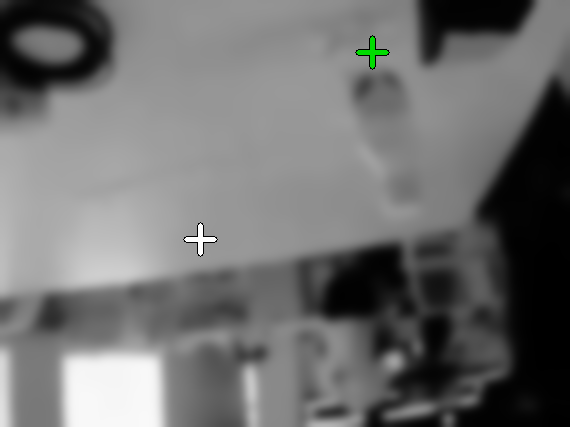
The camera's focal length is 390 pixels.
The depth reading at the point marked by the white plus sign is 85.0 centimeters.
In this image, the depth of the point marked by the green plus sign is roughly 34.0 centimeters.
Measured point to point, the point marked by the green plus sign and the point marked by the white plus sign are 61.4 centimeters apart.
